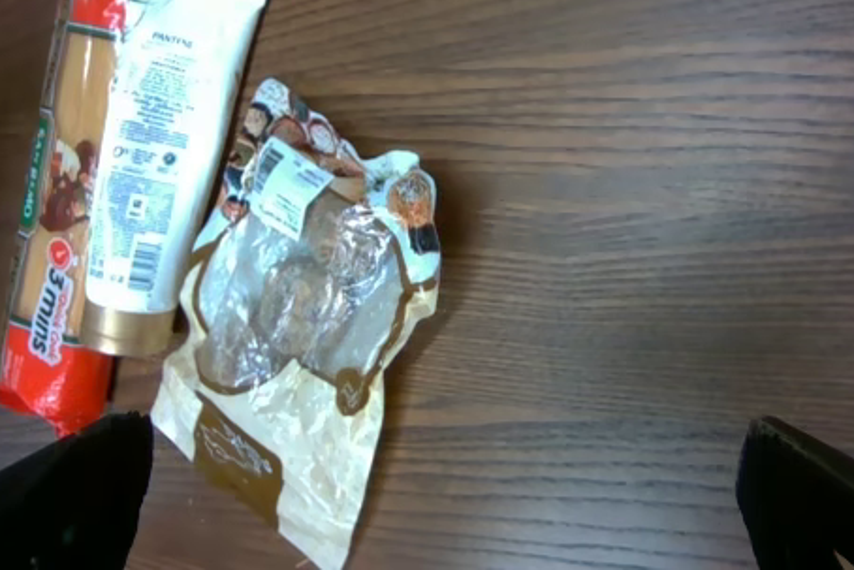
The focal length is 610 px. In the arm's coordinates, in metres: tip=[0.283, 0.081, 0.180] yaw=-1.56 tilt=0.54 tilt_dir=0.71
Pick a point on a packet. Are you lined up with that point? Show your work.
Packet: pixel (309, 286)
Where the gripper would land: (597, 298)
Error right in the image ≈ -0.132 m
Error up in the image ≈ 0.002 m
Image right, in the arm's axes = (cos(yaw), sin(yaw)) = (cos(-1.56), sin(-1.56)) = (0.011, -1.000)
Image up, in the arm's axes = (-sin(yaw), cos(yaw)) = (1.000, 0.011)
Move = error right × image right + error up × image up = -0.132 × (0.011, -1.000) + 0.002 × (1.000, 0.011) = (0.001, 0.132) m
Goal = tip + move = (0.283, 0.081) + (0.001, 0.132) = (0.284, 0.213) m
Distance to move = √(0.001² + 0.132²) = 0.132 m
Lined up (within 0.02 m)? 0.132 ≥ 0.02, so no
